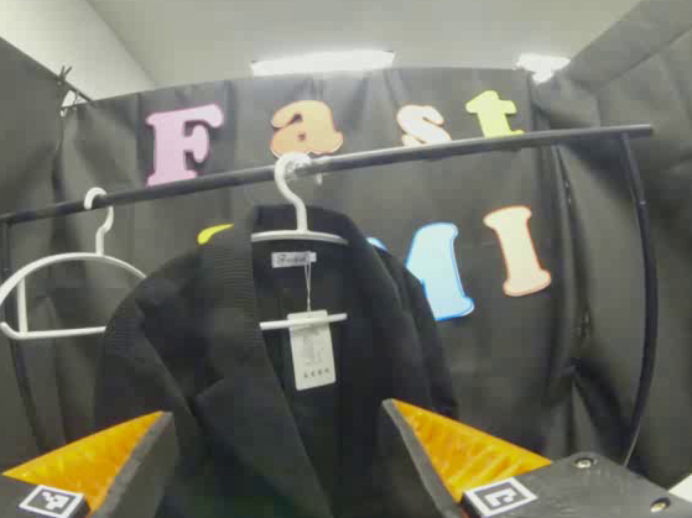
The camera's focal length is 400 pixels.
Please compare the spot at column 89, row 461 and the black knitted jacket near column 249, row 406 and say which is nearer to the camera.
spot at column 89, row 461

How far away does the dark metal rail near column 348, row 160 sit from the point where this was shot? (in mm)
444

How far away from the viewer does the spot at column 526, row 40 sit? (in mm)
2482

Which is further off, the spot at column 181, row 372 or the spot at column 109, row 188?
spot at column 109, row 188

How far are the dark metal rail near column 348, row 160 and the black knitted jacket near column 249, row 406 from each other? (in mm)
314

Estimate depth: the spot at column 454, row 262. (in mm)
1210

What distance separates the spot at column 464, row 349 from the camera? (in mm)
1164

How far away from the viewer does the spot at column 107, row 155 sit? (in mm)
1165

